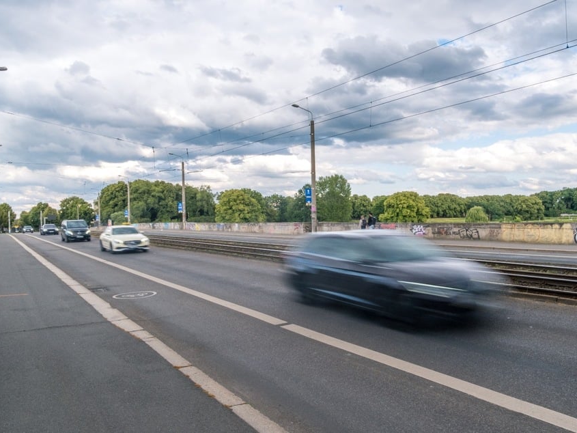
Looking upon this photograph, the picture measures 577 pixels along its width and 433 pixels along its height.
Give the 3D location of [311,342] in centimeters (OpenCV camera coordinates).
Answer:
(29, 165, 591)

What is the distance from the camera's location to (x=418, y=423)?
357 centimetres

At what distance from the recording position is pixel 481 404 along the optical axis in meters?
3.89

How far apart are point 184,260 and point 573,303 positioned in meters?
13.1

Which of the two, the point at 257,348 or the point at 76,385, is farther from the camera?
the point at 257,348

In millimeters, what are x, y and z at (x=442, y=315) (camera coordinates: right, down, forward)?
(2081, 1339, 6115)

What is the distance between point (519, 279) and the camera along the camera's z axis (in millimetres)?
10242

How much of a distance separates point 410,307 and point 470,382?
1.83 metres

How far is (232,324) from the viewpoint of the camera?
6.94m

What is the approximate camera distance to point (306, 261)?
8.38 meters

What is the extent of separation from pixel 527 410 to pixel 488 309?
2.94m

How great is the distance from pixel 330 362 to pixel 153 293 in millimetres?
6028

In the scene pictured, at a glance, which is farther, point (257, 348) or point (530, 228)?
point (530, 228)

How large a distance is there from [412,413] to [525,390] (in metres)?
1.25

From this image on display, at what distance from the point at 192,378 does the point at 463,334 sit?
3617 millimetres

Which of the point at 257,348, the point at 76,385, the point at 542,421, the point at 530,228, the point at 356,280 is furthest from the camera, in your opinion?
the point at 530,228

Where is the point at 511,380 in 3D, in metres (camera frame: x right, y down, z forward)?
(2.19, 1.62, 4.44)

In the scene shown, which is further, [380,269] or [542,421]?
[380,269]

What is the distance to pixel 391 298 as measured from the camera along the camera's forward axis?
6.38 meters

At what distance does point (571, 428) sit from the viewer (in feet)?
11.2

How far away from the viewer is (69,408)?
401 cm

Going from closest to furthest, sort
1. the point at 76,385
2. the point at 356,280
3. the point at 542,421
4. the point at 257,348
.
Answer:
the point at 542,421 < the point at 76,385 < the point at 257,348 < the point at 356,280

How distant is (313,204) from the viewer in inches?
1250
